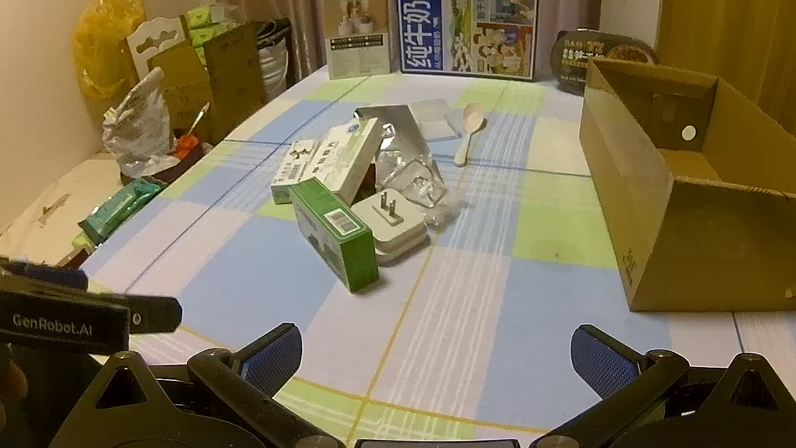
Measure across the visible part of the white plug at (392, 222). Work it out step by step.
Physical size ~ 6.5 cm
Edges: (377, 192), (408, 253)
Size in pixels = sqrt((408 - 377)**2 + (253 - 192)**2) = 68 px
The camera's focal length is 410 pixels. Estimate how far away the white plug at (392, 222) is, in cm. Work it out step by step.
Depth = focal length * physical size / size in pixels = 410 * 6.5 / 68 = 39.2 cm
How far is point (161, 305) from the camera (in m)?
0.169
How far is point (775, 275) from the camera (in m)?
0.269
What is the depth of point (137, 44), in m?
1.136
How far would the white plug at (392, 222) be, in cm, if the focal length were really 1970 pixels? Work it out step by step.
Depth = focal length * physical size / size in pixels = 1970 * 6.5 / 68 = 188.3 cm
